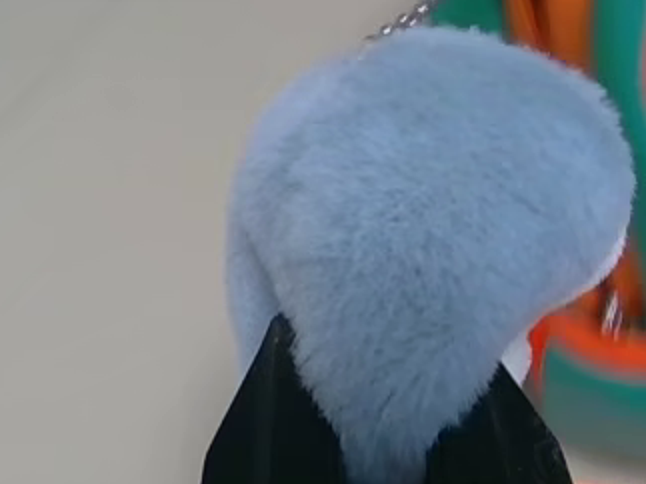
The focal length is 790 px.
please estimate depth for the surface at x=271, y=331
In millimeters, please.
around 106 millimetres
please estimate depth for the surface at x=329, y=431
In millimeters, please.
around 92 millimetres
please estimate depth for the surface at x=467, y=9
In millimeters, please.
around 160 millimetres
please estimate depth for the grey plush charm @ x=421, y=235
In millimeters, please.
around 97 millimetres
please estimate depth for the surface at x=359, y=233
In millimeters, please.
around 98 millimetres
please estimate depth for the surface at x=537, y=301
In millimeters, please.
around 101 millimetres
